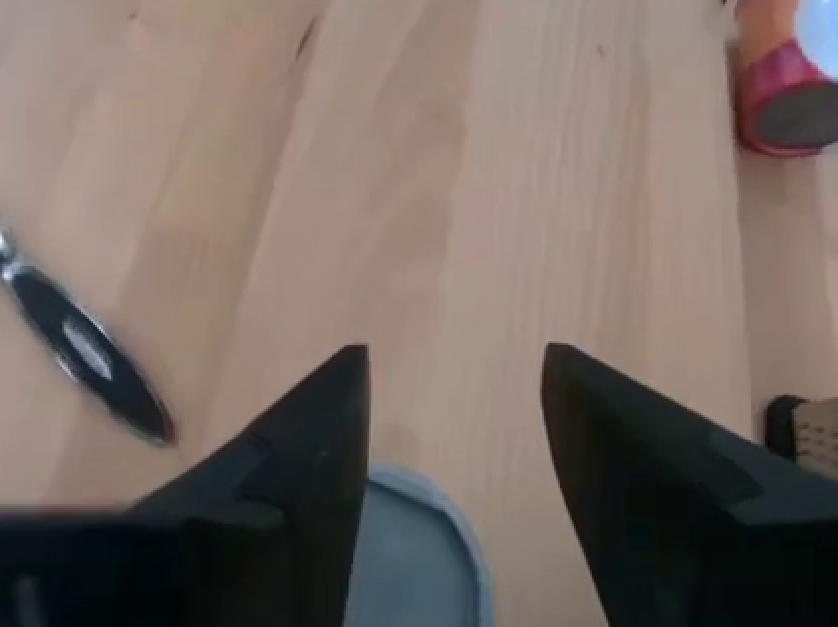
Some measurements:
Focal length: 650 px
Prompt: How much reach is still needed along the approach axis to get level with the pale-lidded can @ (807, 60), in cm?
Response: 23.1 centimeters

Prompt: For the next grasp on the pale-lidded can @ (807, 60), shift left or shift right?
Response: Right

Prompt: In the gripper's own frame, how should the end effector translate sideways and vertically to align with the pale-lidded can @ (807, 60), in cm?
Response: Right 18.7 centimeters and up 4.4 centimeters

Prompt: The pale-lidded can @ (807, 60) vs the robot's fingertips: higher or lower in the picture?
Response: Higher

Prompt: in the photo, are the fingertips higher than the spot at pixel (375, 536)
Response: Yes

